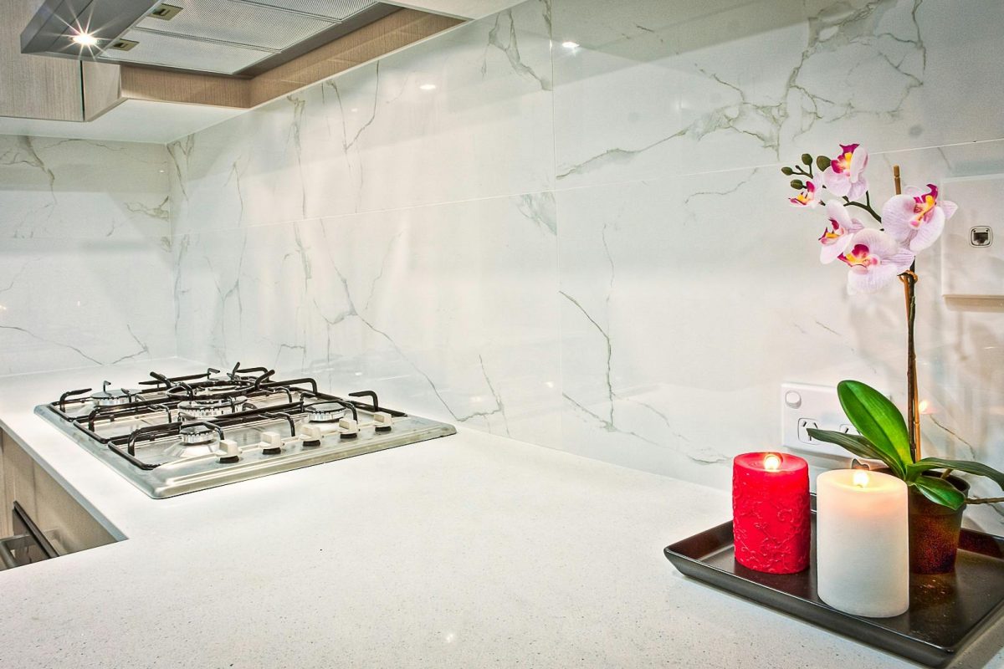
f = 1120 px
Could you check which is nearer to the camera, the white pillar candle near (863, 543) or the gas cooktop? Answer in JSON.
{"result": "white pillar candle"}
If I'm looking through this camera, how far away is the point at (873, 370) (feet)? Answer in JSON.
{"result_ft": 4.3}
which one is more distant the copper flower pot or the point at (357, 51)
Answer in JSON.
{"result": "point at (357, 51)"}
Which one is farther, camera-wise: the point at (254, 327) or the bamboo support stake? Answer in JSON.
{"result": "point at (254, 327)"}
